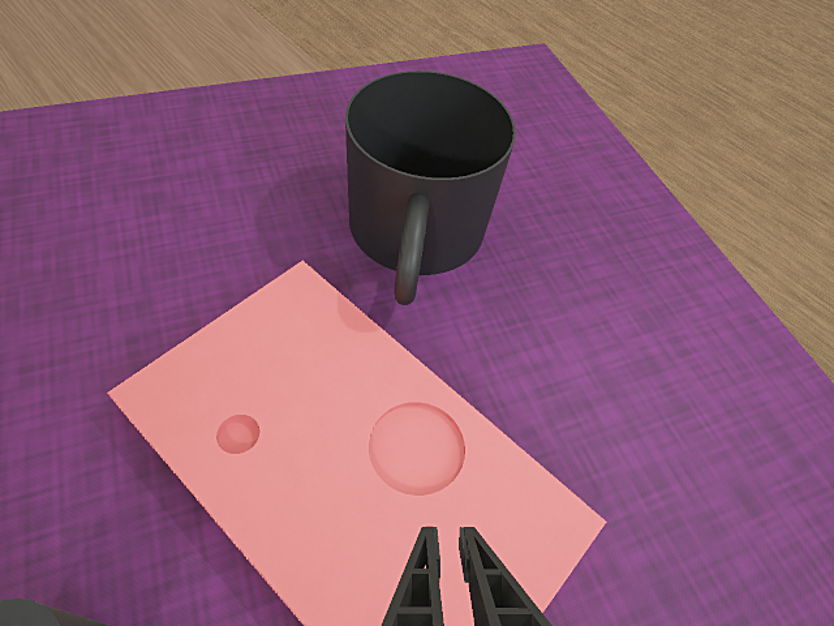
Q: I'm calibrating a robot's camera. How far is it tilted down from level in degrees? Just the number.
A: 55
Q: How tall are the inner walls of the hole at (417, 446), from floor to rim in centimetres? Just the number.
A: 0.3
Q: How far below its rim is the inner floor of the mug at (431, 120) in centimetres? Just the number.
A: 6.7
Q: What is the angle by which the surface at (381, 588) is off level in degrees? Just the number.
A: 0
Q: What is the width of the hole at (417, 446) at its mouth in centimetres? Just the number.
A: 4.0
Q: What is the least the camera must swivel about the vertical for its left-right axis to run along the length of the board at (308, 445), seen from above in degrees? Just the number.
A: 43
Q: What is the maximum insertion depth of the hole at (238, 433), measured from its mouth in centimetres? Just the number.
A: 0.5
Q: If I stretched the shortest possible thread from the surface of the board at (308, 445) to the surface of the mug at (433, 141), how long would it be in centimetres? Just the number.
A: 1.4
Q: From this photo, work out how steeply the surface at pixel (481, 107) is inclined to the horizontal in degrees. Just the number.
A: 89
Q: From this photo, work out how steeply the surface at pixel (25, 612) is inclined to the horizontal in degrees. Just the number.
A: 0
